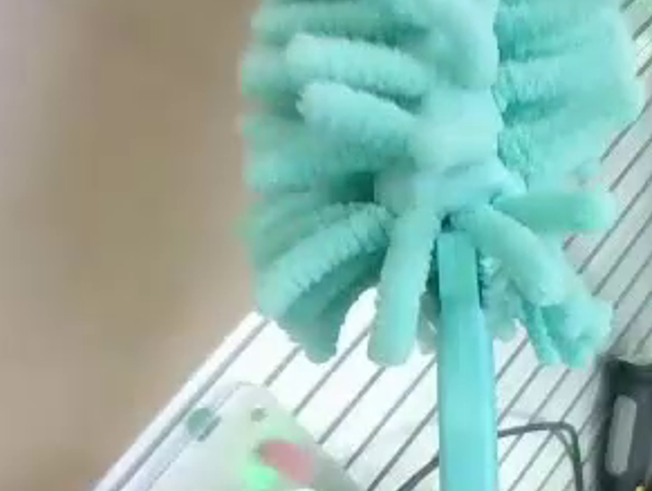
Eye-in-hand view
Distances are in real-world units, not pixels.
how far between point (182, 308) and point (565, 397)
~43.1 cm
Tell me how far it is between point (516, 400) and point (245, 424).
~23.5 cm
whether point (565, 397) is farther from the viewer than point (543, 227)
Yes
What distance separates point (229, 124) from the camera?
~32.2 cm
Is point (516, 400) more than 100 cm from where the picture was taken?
No
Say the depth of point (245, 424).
~48.8 cm
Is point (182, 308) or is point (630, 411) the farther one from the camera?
Point (630, 411)
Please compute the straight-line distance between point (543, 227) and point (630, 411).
~60.6 cm
